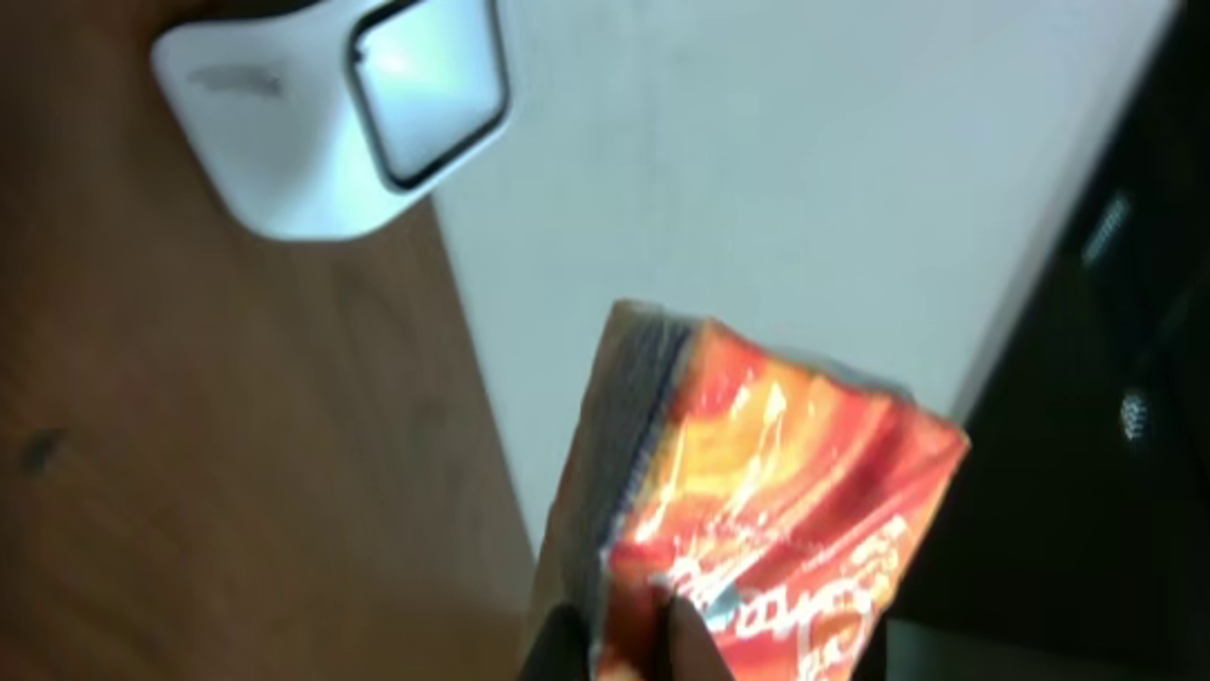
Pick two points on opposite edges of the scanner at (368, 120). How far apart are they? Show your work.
Physical span ≈ 13.3 cm
Edge pixels: (179, 120), (505, 120)
Span in the image = 505 − 179 = 326 px
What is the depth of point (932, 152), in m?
0.371
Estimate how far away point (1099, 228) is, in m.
0.387
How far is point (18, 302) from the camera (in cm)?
22.1
